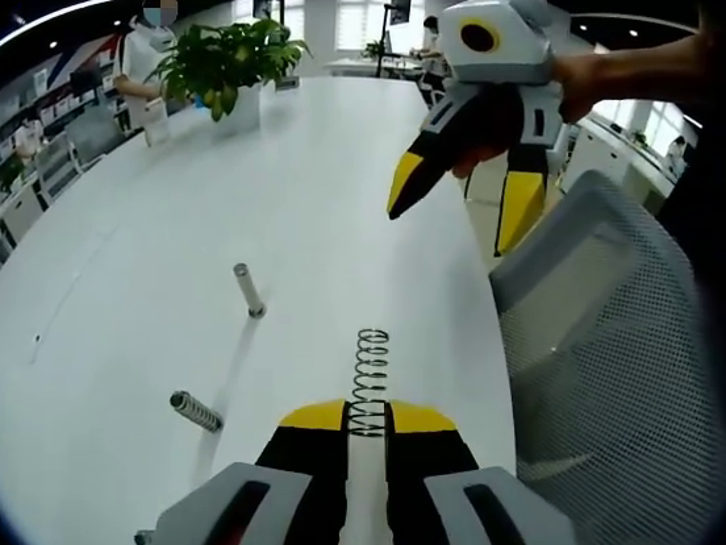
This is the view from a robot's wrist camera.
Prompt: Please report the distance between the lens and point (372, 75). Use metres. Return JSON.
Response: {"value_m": 2.611}

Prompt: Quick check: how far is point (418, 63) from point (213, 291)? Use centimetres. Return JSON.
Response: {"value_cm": 345.1}

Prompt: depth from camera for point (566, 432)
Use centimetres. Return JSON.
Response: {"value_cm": 18.3}

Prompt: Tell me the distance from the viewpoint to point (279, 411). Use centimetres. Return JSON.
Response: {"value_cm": 18.2}

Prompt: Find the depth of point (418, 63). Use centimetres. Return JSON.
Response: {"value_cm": 253.9}

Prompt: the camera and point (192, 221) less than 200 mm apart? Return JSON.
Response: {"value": false}

